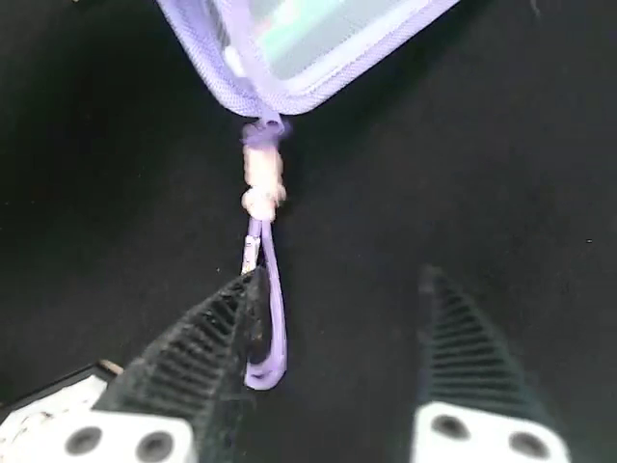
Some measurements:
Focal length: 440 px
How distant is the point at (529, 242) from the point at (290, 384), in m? Roughly 0.171 meters.
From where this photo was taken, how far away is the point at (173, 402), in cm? Estimated at 8.5 centimeters.
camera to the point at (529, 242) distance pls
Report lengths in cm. It's roughly 27.4 centimeters from the lens.
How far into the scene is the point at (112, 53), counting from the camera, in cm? Somewhere near 22.2 centimeters.
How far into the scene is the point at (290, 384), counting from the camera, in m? Approximately 0.256 meters.
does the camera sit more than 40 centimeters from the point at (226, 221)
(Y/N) N
